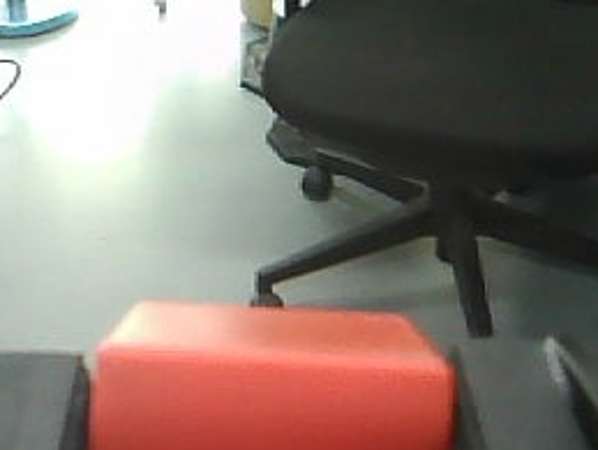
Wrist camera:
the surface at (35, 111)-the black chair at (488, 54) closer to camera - the black chair at (488, 54)
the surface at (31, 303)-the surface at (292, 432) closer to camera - the surface at (292, 432)
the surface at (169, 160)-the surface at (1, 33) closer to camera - the surface at (169, 160)
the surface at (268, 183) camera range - 6.5 ft
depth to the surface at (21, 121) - 6.9 ft
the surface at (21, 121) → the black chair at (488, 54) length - 3.3 ft
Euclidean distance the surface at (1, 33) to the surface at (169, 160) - 2.1 ft
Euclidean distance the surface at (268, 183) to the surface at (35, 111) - 1.7 ft
